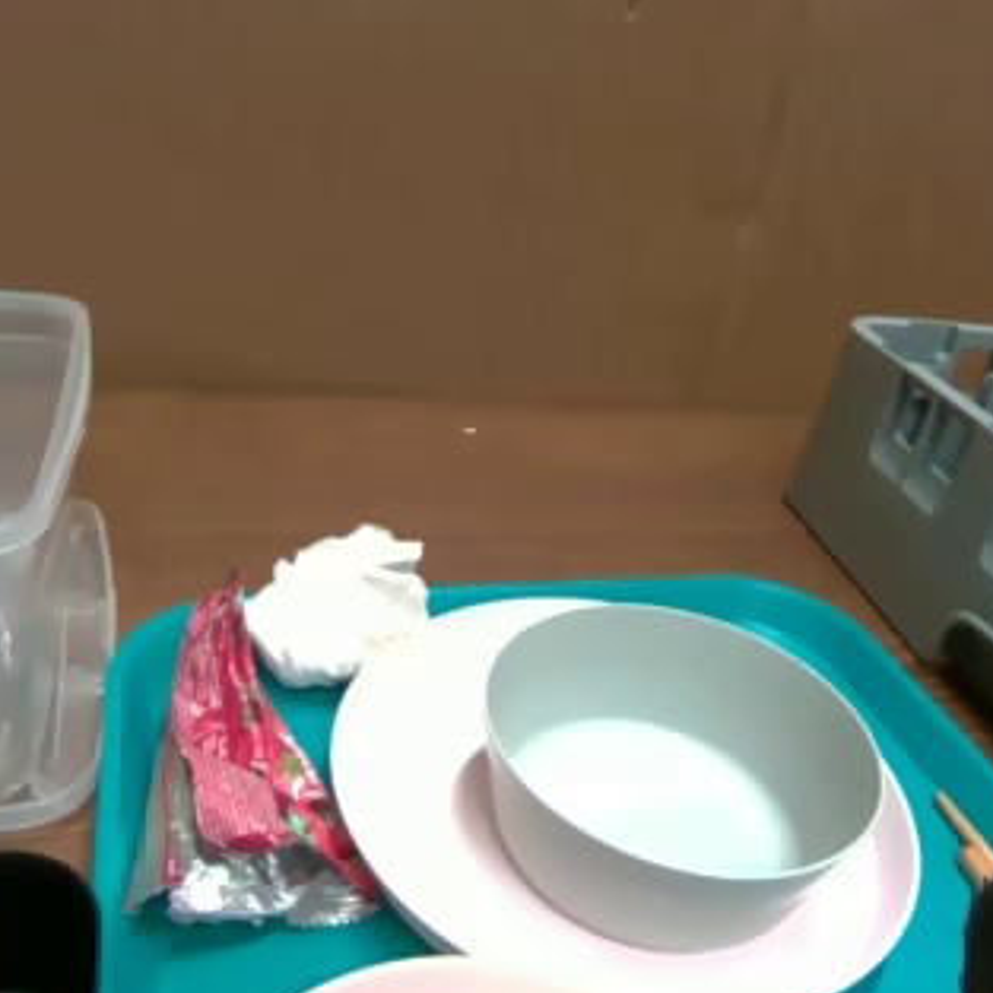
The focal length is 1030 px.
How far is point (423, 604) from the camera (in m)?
0.382
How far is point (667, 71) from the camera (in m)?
0.559
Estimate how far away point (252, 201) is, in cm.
55.2
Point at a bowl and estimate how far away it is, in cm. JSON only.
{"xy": [683, 753], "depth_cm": 36.2}
